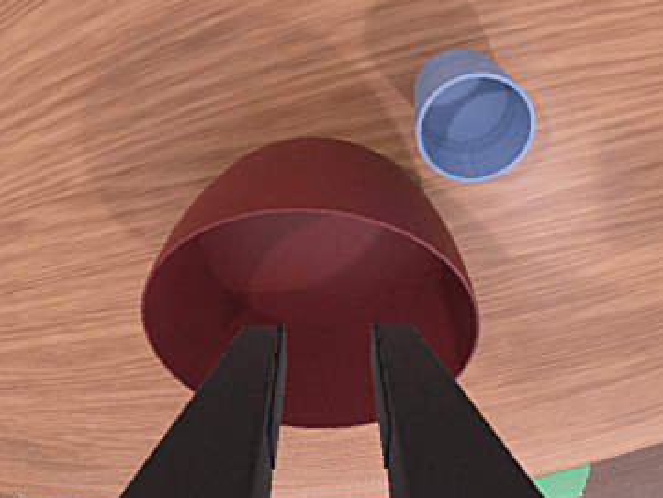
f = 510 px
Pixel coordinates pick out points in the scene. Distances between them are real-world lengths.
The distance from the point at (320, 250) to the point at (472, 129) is 8.2 cm.
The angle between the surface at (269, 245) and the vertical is 90°.
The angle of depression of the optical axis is 49°.
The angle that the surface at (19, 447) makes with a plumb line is 90°.
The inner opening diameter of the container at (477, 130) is 3.6 cm.
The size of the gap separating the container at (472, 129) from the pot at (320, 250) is 1.1 cm.
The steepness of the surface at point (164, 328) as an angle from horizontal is 86°.
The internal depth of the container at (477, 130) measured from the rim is 2.3 cm.
